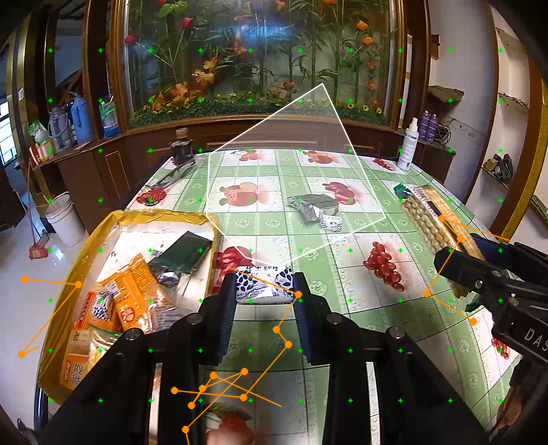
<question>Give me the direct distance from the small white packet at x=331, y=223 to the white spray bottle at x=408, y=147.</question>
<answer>44.6 centimeters.</answer>
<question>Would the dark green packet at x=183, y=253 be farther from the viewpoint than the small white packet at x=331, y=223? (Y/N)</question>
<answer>N.</answer>
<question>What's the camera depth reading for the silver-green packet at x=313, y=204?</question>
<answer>33.2 centimeters.</answer>
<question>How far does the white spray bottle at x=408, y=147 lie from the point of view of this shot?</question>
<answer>49.8 centimeters.</answer>
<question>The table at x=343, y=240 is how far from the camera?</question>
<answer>30.6 centimeters.</answer>
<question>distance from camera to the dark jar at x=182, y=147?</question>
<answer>50.3 centimeters.</answer>
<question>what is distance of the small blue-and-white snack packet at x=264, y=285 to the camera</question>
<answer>11.2 centimeters.</answer>
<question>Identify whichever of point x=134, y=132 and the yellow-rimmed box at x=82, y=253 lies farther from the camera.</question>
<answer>Point x=134, y=132.</answer>
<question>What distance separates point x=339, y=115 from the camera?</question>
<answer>114.6 centimeters.</answer>
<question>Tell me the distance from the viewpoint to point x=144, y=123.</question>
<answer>107.2 centimeters.</answer>
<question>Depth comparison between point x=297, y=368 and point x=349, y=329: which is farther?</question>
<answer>Point x=297, y=368.</answer>
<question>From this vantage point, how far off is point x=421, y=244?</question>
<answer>29.7 centimeters.</answer>
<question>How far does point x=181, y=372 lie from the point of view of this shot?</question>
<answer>4.8 centimeters.</answer>
